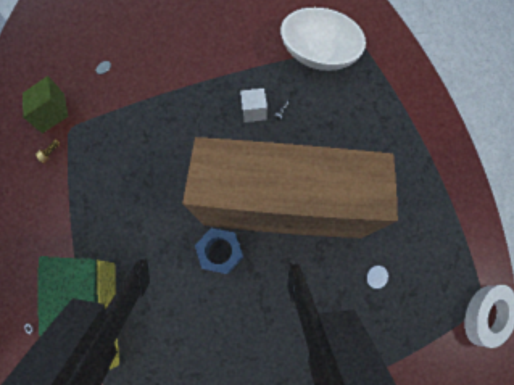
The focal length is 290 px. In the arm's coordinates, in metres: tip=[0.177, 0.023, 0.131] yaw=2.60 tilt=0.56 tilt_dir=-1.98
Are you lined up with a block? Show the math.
Block: pixel (290, 189)
Where the gripper would land: (231, 275)
Error right in the picture ~ 0.040 m
Error up in the picture ~ 0.050 m
Picture right, in the arm's axes = (cos(yaw), sin(yaw)) = (cos(2.60), sin(2.60)) = (-0.857, 0.516)
Picture up, in the arm's axes = (-sin(yaw), cos(yaw)) = (-0.516, -0.857)
Move = error right * picture right + error up * picture up = 0.040 * (-0.857, 0.516) + 0.050 * (-0.516, -0.857) = (-0.060, -0.022) m
Target = tip + move = (0.177, 0.023) + (-0.060, -0.022) = (0.117, 0.001) m
Length of the move = sqrt((-0.060)**2 + (-0.022)**2) = 0.064 m
Lined up (within 0.02 m)? 0.064 >= 0.02, so no
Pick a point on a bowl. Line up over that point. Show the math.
Bowl: pixel (323, 39)
Where the gripper would land: (231, 275)
Error right in the picture ~ 0.099 m
Error up in the picture ~ 0.247 m
Picture right, in the arm's axes = (cos(yaw), sin(yaw)) = (cos(2.60), sin(2.60)) = (-0.857, 0.516)
Picture up, in the arm's axes = (-sin(yaw), cos(yaw)) = (-0.516, -0.857)
Move = error right * picture right + error up * picture up = 0.099 * (-0.857, 0.516) + 0.247 * (-0.516, -0.857) = (-0.212, -0.161) m
Target = tip + move = (0.177, 0.023) + (-0.212, -0.161) = (-0.035, -0.138) m
Length of the move = sqrt((-0.212)**2 + (-0.161)**2) = 0.266 m
Lined up to begin with (within 0.02 m)? 0.266 >= 0.02, so no
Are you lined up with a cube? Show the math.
Cube: pixel (253, 105)
Where the gripper would land: (231, 275)
Error right in the picture ~ 0.018 m
Error up in the picture ~ 0.143 m
Picture right, in the arm's axes = (cos(yaw), sin(yaw)) = (cos(2.60), sin(2.60)) = (-0.857, 0.516)
Picture up, in the arm's axes = (-sin(yaw), cos(yaw)) = (-0.516, -0.857)
Move = error right * picture right + error up * picture up = 0.018 * (-0.857, 0.516) + 0.143 * (-0.516, -0.857) = (-0.089, -0.113) m
Target = tip + move = (0.177, 0.023) + (-0.089, -0.113) = (0.088, -0.090) m
Length of the move = sqrt((-0.089)**2 + (-0.113)**2) = 0.144 m
Lined up (within 0.02 m)? 0.144 >= 0.02, so no
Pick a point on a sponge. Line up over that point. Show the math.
Sponge: pixel (73, 284)
Where the gripper would land: (231, 275)
Error right in the picture ~ -0.121 m
Error up in the picture ~ -0.019 m
Picture right, in the arm's axes = (cos(yaw), sin(yaw)) = (cos(2.60), sin(2.60)) = (-0.857, 0.516)
Picture up, in the arm's axes = (-sin(yaw), cos(yaw)) = (-0.516, -0.857)
Move = error right * picture right + error up * picture up = -0.121 * (-0.857, 0.516) + (-0.019) * (-0.516, -0.857) = (0.114, -0.046) m
Target = tip + move = (0.177, 0.023) + (0.114, -0.046) = (0.291, -0.023) m
Length of the move = sqrt(0.114**2 + (-0.046)**2) = 0.123 m
Lined up to begin with (within 0.02 m)? 0.123 >= 0.02, so no
